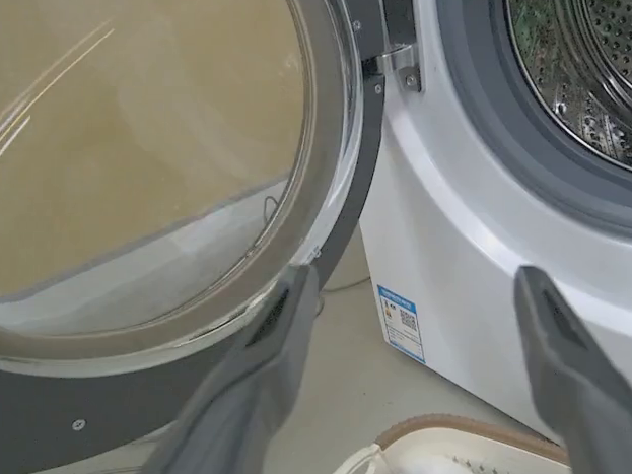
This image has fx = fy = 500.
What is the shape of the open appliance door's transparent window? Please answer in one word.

Round

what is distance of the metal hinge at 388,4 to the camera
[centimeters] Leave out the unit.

41.3

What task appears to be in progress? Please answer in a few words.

Loading or unloading laundry

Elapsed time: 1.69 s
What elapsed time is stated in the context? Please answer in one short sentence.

The elapsed time is 1.69 seconds.

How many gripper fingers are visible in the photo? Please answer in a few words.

Two gripper fingers

